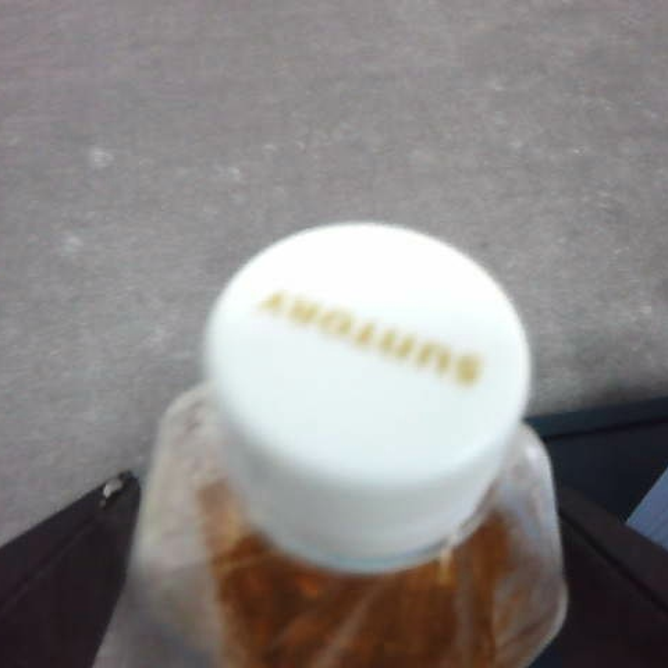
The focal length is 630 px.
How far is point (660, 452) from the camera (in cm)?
28.5
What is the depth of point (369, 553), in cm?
7.1
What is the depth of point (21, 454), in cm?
27.4
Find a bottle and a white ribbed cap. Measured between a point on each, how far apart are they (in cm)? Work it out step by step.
Bottle: at (350, 504), depth ≈ 5.8 cm
White ribbed cap: at (368, 365), depth ≈ 6.0 cm
Gap in the image plane ≈ 1.3 cm
Depth gap = 6.0 - 5.8 = 0.2 cm
Distance = √(gap in the image plane² + depth gap²) = √(1.3² + 0.2²) = 1.3 cm
